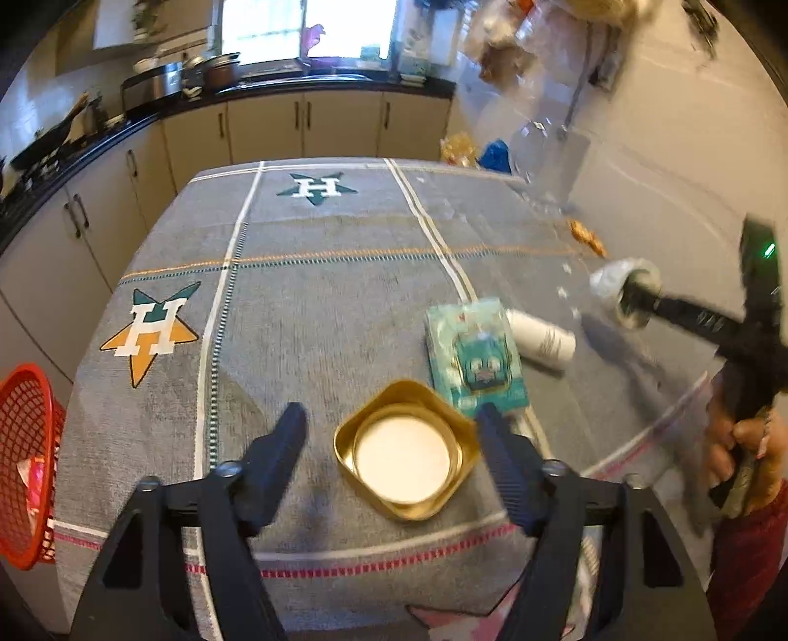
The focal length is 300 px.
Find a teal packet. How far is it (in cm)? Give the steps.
Position in the image: (474, 359)
Endpoints: (430, 365), (517, 351)
Size in pixels = sqrt((517 - 430)^2 + (365 - 351)^2) = 88 px
True size ≈ 5.7 cm
Distance from the camera = focal length * true size / size in pixels = 300 * 5.7 / 88 = 19.4 cm
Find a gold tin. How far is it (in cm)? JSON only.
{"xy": [458, 430], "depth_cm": 15.6}
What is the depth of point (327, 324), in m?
0.218
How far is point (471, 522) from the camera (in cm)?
13.9
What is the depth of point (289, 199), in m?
0.335
